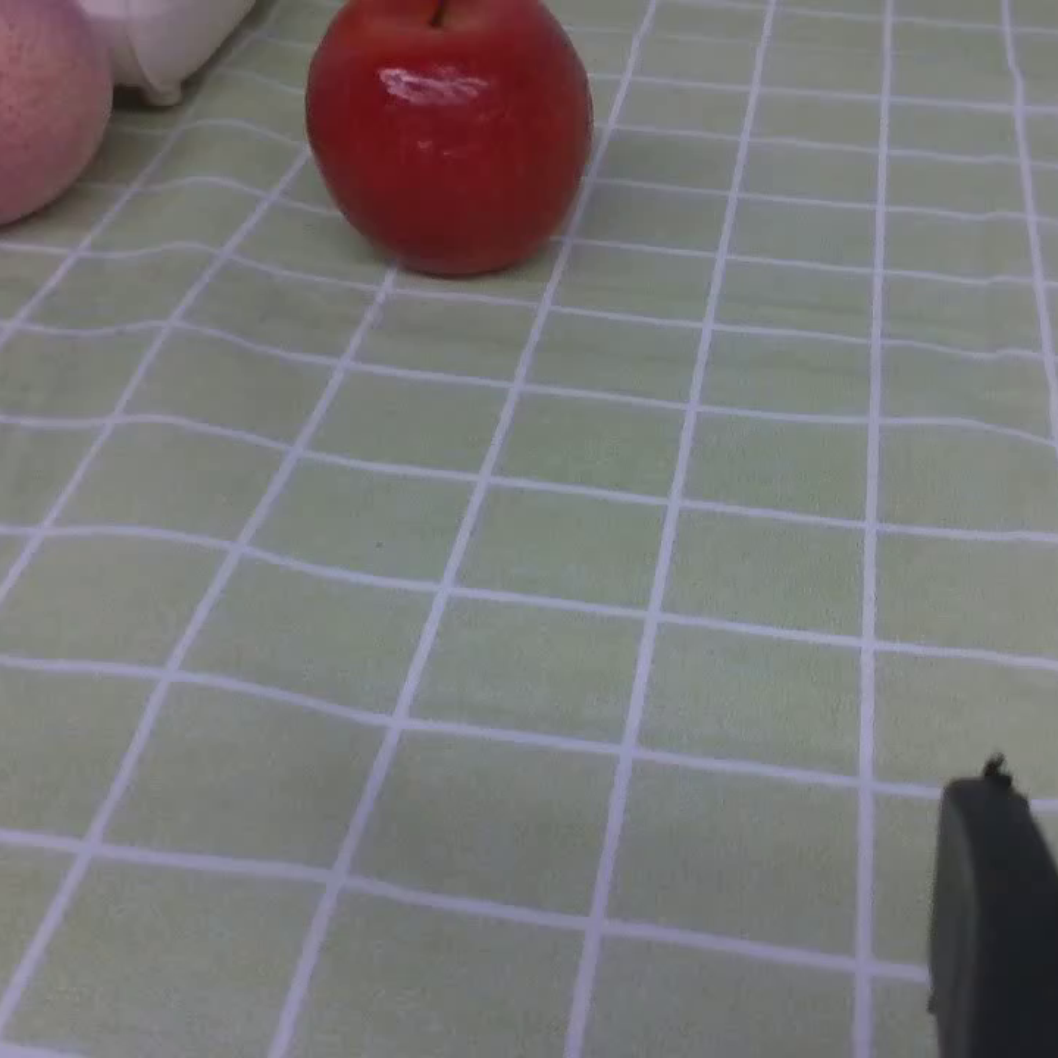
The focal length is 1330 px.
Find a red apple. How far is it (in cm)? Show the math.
Location: (450, 90)
Edge pixels: (309, 138), (591, 138)
Apparent size = 591 - 309 = 282 px
True size ≈ 7.8 cm
Depth = focal length * true size / apparent size = 1330 * 7.8 / 282 = 36.8 cm
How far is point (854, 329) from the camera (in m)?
0.379
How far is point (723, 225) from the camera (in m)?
0.423
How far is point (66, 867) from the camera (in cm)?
24.5
